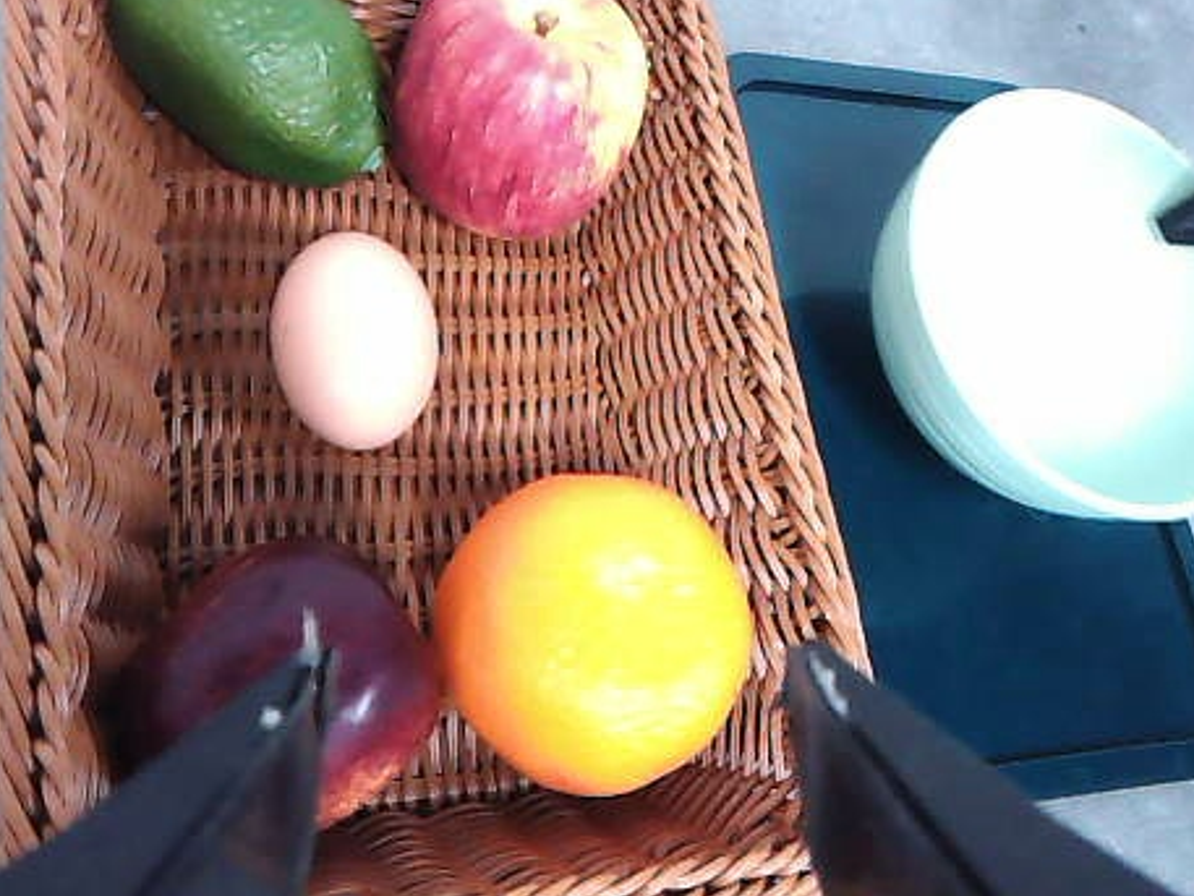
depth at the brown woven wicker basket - 14 in
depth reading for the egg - 12 in
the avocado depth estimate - 12 in
